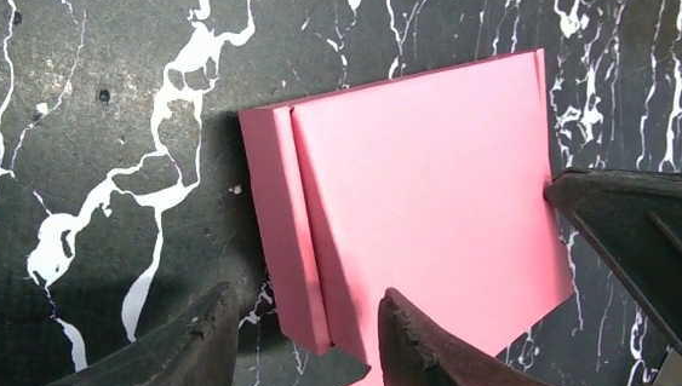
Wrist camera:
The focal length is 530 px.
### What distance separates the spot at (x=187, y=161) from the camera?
16.1 centimetres

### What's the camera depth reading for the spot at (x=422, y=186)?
17.7 centimetres

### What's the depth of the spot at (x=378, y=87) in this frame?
16.8 centimetres

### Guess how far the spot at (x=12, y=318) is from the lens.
13.5 centimetres

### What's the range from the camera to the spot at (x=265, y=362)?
18.4 centimetres

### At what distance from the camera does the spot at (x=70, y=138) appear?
14.2 centimetres

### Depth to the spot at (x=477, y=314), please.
19.2 centimetres

